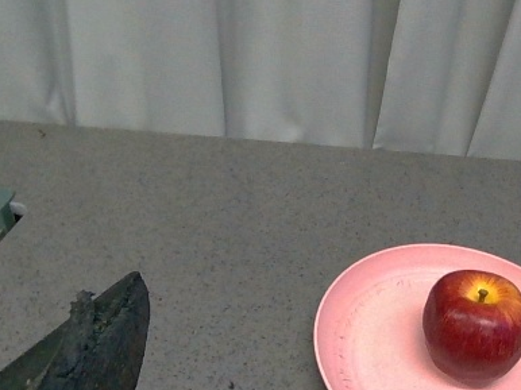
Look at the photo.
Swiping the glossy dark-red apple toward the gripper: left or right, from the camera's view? Left.
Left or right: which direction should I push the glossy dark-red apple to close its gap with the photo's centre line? Left.
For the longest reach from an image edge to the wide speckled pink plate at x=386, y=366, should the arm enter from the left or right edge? Left.
